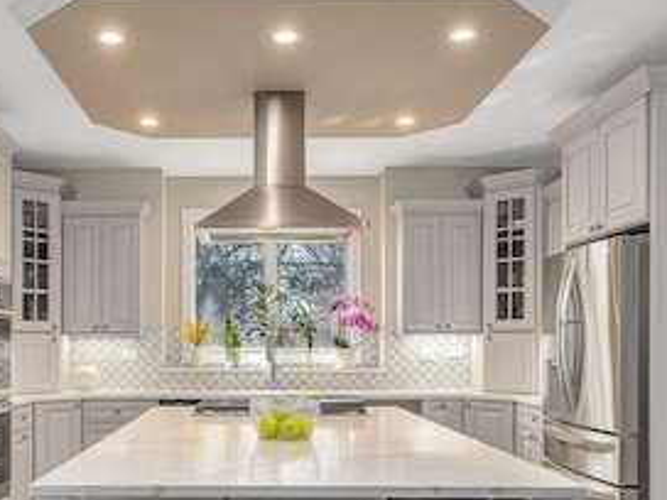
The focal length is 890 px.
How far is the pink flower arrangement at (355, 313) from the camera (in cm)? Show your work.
Edges: (329, 308), (378, 321)
Actual size ≈ 25.3 cm
Size in the image = sqrt((378 - 329)^2 + (321 - 308)^2) = 51 px
Distance from the camera = focal length * actual size / size in the image = 890 * 25.3 / 51 = 441.5 cm
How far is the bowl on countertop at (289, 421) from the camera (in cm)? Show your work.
Edges: (250, 410), (319, 412)
Actual size ≈ 25.7 cm
Size in the image = sqrt((319 - 250)^2 + (412 - 410)^2) = 69 px
Distance from the camera = focal length * actual size / size in the image = 890 * 25.7 / 69 = 331.5 cm
